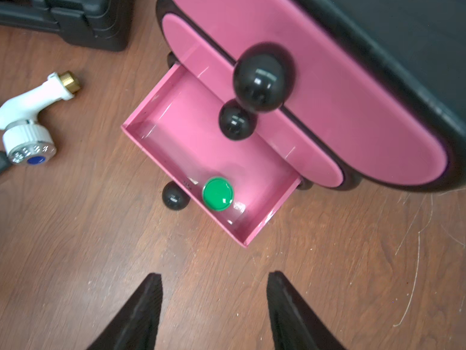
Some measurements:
What direction, left or right, puts the gripper in line with the bottom pink drawer at [170, 126]?
Answer: left
What advance is still needed to bring the fingertips level with the bottom pink drawer at [170, 126]? A rough figure will do.
Answer: ~181mm
How far up or down in the gripper frame must the TCP shift to be aligned with the bottom pink drawer at [170, 126]? A rough figure will do.
Answer: up: 23mm
